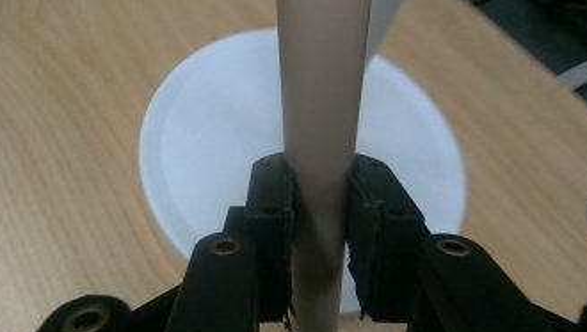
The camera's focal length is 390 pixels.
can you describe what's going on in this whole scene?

a black gripper is holding a pale, upright cylindrical pole between its two jaws. behind it there's a round white object on a light wood surface, with a dark area in the top right corner.

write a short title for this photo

gripper holding a pole

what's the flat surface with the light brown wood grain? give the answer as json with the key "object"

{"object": "table"}

Work out how far the point at (404, 313) is from the camera's viewpoint.

Somewhere near 8.0 centimetres.

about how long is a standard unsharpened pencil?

a standard unsharpened pencil is about 19 cm long, or roughly 7.5 inches.

What depth would a depth sensor at the camera report for the spot seen at (322, 91)?

Looks like 7.7 centimetres.

